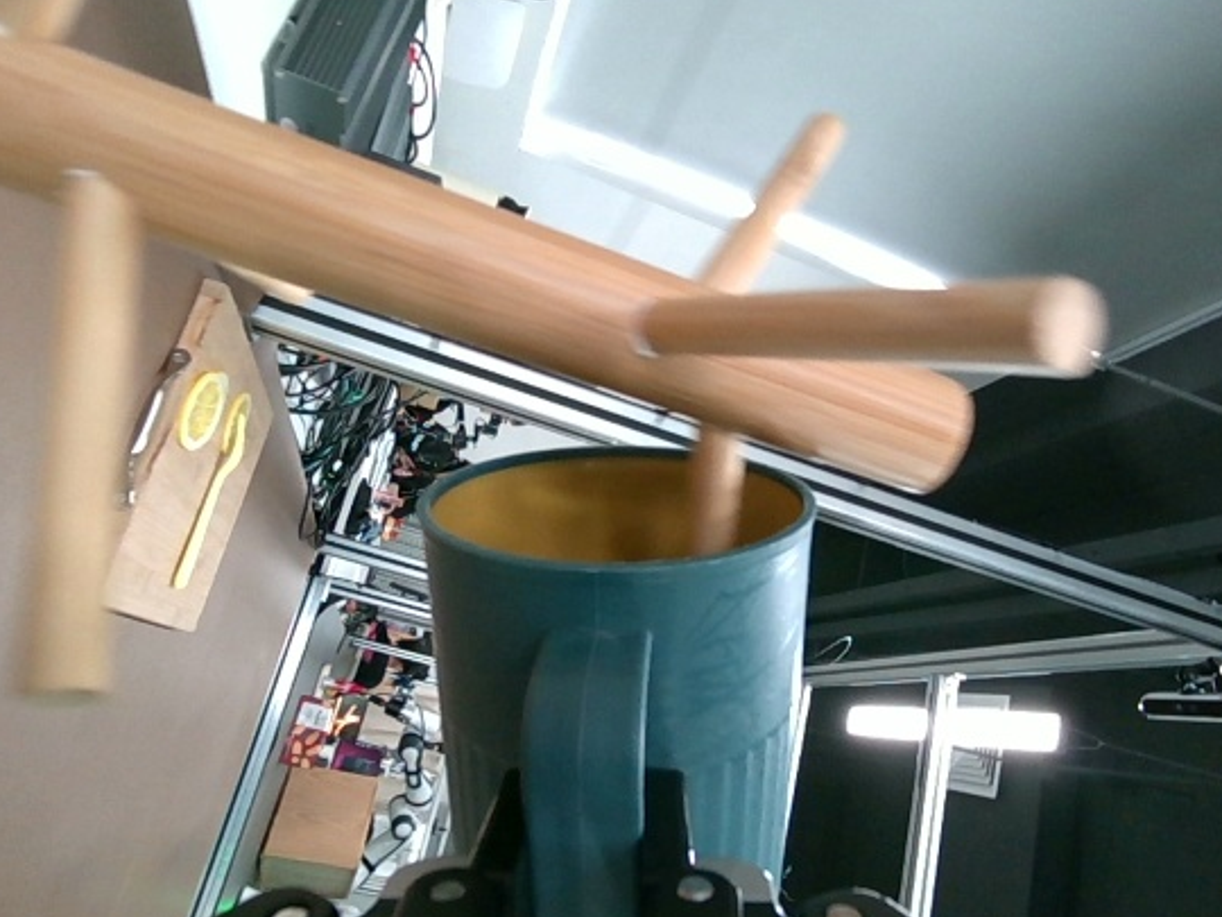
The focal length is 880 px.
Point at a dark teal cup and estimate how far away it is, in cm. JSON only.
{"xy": [603, 657], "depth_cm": 13.0}
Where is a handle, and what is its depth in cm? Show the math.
Position in the image: (582, 766)
Edge pixels: (528, 823), (641, 827)
Size in the image = √((641 − 528)² + (827 − 823)²) = 113 px
Actual size ≈ 1.6 cm
Depth = focal length × actual size ÷ size in the image = 880 × 1.6 ÷ 113 = 12.5 cm
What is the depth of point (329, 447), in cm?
143.7
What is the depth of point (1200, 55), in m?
2.209
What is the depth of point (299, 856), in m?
2.849
